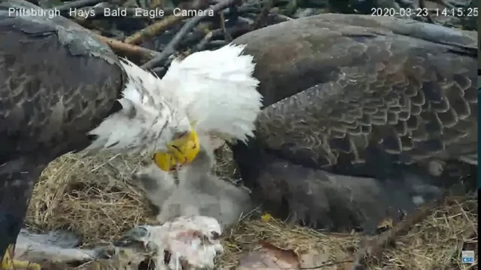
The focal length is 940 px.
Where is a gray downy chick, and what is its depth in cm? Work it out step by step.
Pixel: (195, 191)
Endpoints: (134, 177), (251, 203)
Size in the image = √((251 - 134)² + (203 - 177)²) = 120 px
Actual size ≈ 17.1 cm
Depth = focal length · actual size / size in the image = 940 · 17.1 / 120 = 134.0 cm
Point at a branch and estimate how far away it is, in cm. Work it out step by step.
Pixel: (393, 233)
Endpoints: (351, 269), (446, 194)
Size in the image = √((446 - 351)² + (269 - 194)²) = 121 px
Actual size ≈ 17.1 cm
Depth = focal length · actual size / size in the image = 940 · 17.1 / 121 = 132.8 cm
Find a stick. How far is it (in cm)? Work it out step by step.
Pixel: (128, 48)
Endpoints: (96, 37), (154, 56)
Size in the image = √((154 - 96)² + (56 - 37)²) = 61 px
Actual size ≈ 8.4 cm
Depth = focal length · actual size / size in the image = 940 · 8.4 / 61 = 129.4 cm
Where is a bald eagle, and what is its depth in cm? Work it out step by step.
Pixel: (358, 116)
Endpoints: (241, 169), (475, 64)
Size in the image = √((475 - 241)² + (169 - 64)²) = 256 px
Actual size ≈ 35.8 cm
Depth = focal length · actual size / size in the image = 940 · 35.8 / 256 = 131.5 cm
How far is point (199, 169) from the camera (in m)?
1.35
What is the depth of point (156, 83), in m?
1.31
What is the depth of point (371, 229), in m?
1.34
